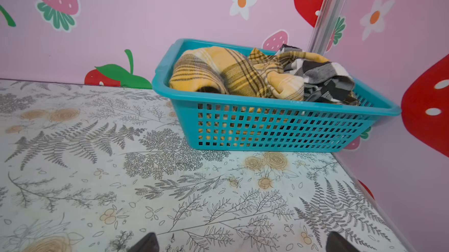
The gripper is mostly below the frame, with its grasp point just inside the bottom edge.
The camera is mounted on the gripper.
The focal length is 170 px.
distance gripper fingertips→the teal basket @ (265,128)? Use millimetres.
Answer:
175 millimetres
